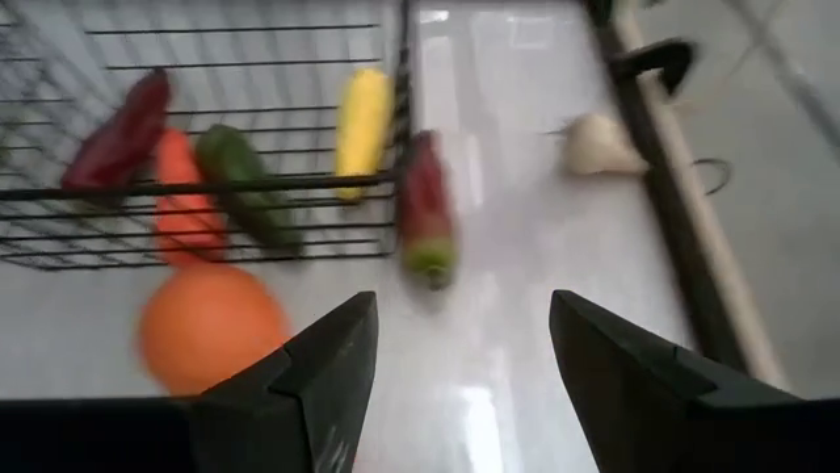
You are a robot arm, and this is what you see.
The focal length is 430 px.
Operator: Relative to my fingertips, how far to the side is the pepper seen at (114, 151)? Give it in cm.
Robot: left 23.2
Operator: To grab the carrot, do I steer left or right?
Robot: left
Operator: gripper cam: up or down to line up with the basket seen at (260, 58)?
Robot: up
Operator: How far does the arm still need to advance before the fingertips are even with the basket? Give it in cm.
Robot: 35.4
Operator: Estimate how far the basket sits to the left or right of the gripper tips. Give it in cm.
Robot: left 17.2
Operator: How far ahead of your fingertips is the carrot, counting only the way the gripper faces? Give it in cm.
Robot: 15.7
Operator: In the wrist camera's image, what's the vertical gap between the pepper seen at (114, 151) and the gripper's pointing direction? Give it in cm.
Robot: up 0.8
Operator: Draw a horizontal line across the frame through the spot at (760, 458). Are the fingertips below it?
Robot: no
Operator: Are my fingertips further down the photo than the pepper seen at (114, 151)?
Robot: yes
